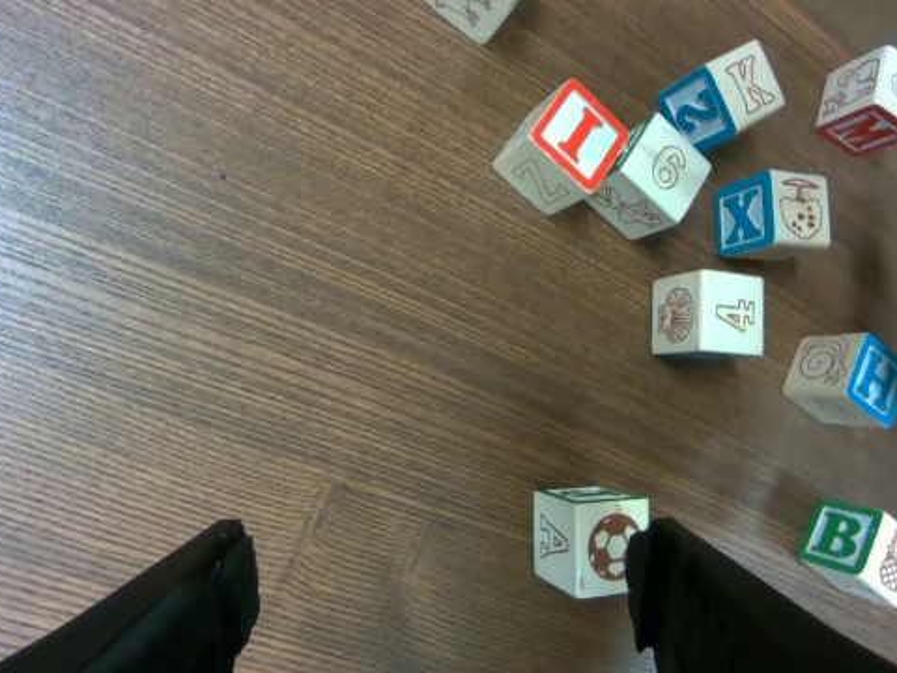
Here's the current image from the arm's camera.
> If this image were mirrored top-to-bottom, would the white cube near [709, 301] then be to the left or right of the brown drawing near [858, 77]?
Left
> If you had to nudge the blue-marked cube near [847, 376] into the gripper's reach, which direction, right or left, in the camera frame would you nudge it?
Left
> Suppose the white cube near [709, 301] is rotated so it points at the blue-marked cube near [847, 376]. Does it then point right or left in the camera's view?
Right
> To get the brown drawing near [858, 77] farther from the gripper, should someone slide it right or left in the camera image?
Right
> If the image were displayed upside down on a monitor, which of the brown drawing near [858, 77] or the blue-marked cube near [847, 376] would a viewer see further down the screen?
The brown drawing
